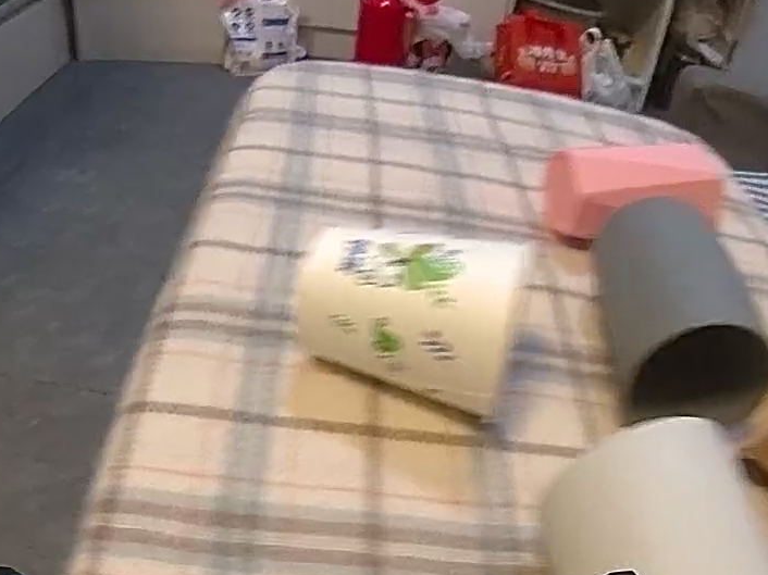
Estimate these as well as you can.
Input: Listing them right to left as the camera sees them, which should I name first, the grey cup at (674, 294) or the printed white cup at (411, 319)?
Output: the grey cup
Input: A crop window starts centred on the image; to bring it closer to the plain white cup at (669, 555), should it slide left or right?
Output: right
Input: If I tell someone to run a cable straight from the camera to one object, which needs less cable, the plain white cup at (669, 555) or the printed white cup at (411, 319)?
Output: the plain white cup
Input: Which of the two gets the larger horizontal pixel coordinate, the grey cup at (674, 294) or the printed white cup at (411, 319)?
Output: the grey cup
